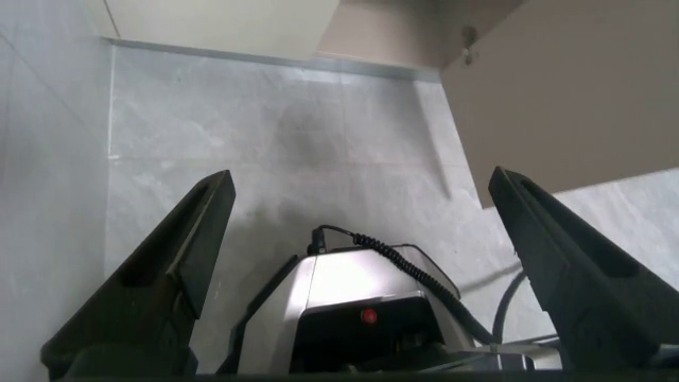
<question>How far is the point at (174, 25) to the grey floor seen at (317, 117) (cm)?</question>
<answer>39.6 centimeters</answer>
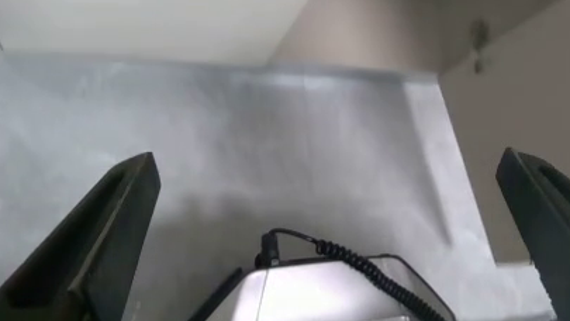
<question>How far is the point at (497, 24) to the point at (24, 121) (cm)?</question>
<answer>83.0 centimeters</answer>
